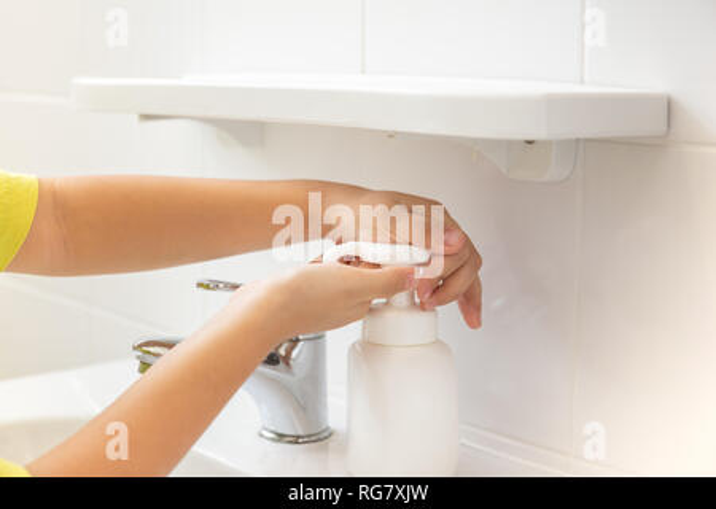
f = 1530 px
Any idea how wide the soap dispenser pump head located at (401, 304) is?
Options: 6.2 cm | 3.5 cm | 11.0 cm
6.2 cm
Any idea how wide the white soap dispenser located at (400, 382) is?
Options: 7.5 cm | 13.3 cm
7.5 cm
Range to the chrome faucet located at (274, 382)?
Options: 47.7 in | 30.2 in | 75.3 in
47.7 in
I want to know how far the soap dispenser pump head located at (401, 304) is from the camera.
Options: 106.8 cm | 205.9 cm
106.8 cm
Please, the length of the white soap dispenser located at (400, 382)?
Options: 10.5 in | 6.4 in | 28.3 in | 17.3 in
6.4 in
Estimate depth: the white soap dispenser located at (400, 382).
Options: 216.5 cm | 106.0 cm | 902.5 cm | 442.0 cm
106.0 cm
